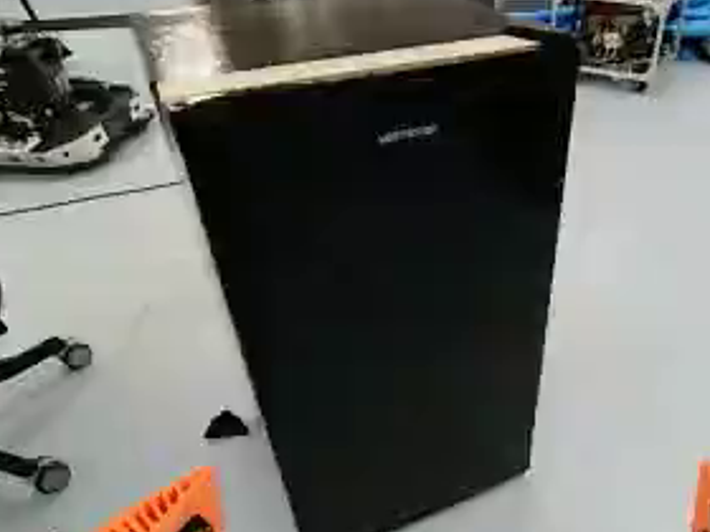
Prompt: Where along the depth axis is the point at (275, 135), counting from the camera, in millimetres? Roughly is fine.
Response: 644 millimeters

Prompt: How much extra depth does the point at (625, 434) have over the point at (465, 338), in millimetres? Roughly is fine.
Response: 309 millimeters

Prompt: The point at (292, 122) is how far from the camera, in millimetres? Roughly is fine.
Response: 644 millimeters

